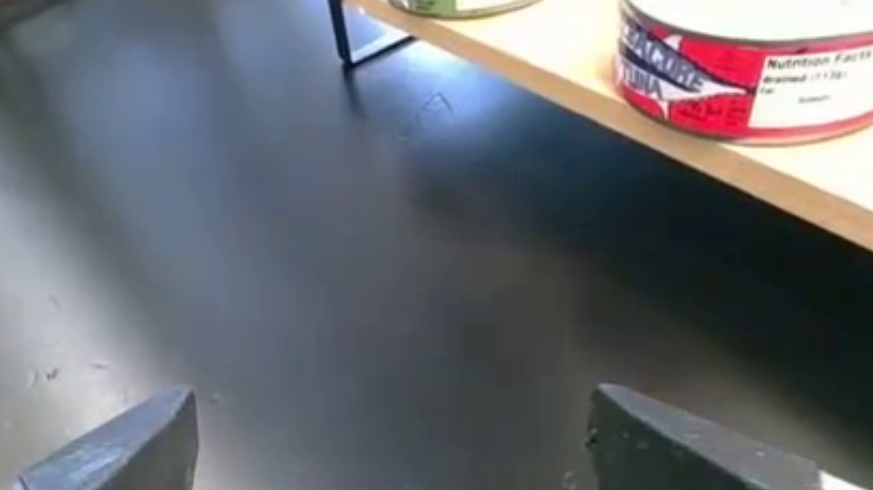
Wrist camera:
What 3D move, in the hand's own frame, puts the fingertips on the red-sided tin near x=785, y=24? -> 109 mm to the right, 59 mm up, 103 mm forward
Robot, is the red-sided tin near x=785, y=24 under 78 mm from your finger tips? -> No
